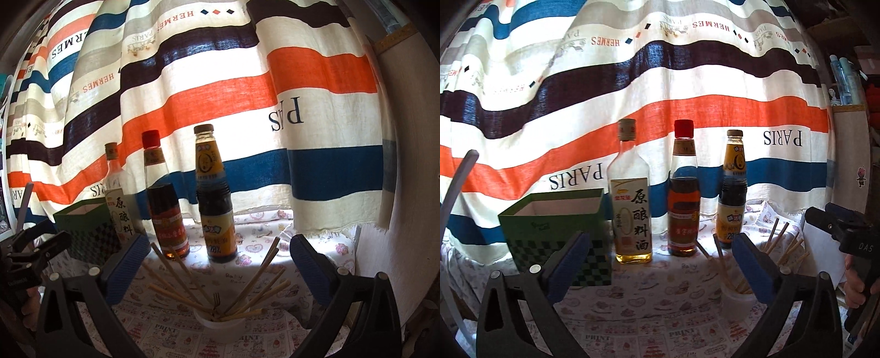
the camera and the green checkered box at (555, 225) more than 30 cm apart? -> No
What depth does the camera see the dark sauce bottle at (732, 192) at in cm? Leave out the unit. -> 30.1
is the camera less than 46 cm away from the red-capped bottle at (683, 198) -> Yes
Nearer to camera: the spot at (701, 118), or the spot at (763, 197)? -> spot at (701, 118)
